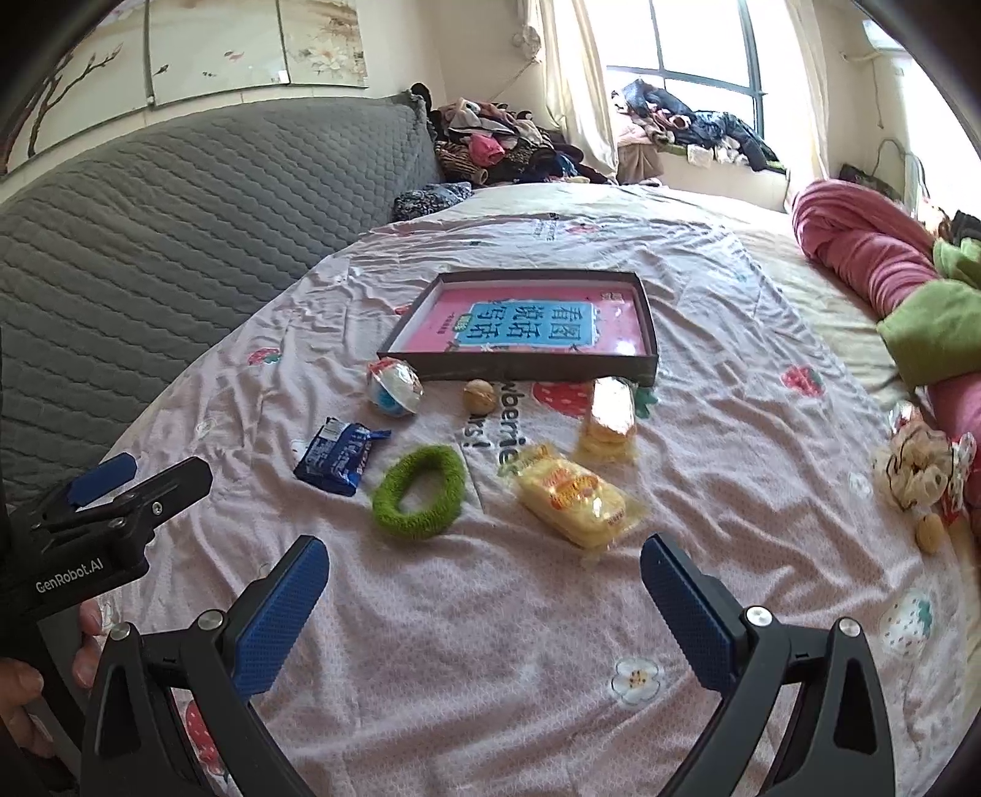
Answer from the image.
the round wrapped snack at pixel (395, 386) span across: 5.3 centimeters
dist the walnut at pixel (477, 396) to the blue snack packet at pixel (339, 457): 13.5 centimeters
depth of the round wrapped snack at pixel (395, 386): 34.3 centimeters
